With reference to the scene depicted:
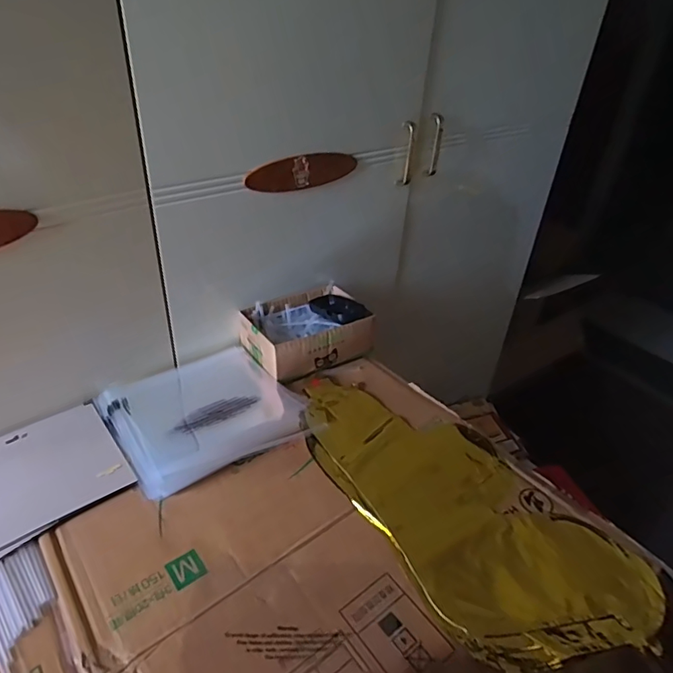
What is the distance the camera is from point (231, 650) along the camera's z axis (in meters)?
0.454

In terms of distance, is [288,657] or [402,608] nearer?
[288,657]

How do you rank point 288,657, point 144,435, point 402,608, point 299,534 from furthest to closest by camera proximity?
point 144,435, point 299,534, point 402,608, point 288,657

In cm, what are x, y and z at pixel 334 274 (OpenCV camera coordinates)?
(-0.6, -11.6, 94.0)

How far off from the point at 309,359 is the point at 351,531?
0.279 metres

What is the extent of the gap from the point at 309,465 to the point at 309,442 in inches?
1.42

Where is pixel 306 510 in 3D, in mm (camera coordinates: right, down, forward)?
(-36, 203, 582)

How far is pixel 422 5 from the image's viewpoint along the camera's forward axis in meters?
0.744

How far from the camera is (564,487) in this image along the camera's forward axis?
1081mm

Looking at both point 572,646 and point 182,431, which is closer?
point 572,646

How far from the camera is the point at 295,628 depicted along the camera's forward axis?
47.7 cm

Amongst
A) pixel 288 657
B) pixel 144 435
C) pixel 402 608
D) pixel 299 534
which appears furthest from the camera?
pixel 144 435

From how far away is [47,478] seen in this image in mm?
596

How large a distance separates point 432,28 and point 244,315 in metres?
0.529

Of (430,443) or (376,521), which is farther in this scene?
(430,443)

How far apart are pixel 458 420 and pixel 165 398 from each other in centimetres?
45.0

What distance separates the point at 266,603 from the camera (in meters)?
0.491

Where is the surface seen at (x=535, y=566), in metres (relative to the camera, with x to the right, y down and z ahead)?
(0.214, 0.248, 0.555)

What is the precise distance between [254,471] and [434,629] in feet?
0.862

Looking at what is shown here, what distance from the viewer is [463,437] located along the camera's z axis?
2.288 ft

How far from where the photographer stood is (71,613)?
46.8 centimetres

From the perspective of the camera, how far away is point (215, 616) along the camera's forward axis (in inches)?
18.78

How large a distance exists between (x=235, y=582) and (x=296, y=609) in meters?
0.067
